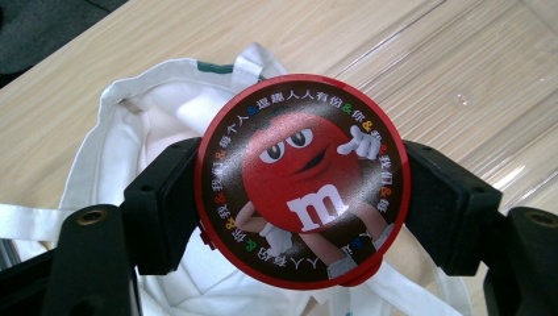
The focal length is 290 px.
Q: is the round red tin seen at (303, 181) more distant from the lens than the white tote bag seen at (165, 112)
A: no
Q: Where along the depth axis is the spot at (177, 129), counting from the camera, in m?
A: It's roughly 0.301 metres from the lens.
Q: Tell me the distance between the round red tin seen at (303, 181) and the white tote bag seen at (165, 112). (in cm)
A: Approximately 25.4 centimetres.
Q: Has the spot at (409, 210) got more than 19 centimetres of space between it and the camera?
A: no
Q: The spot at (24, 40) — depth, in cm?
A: 112.3 centimetres or so.
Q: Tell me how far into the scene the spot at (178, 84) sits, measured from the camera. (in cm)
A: Depth: 27.2 centimetres.
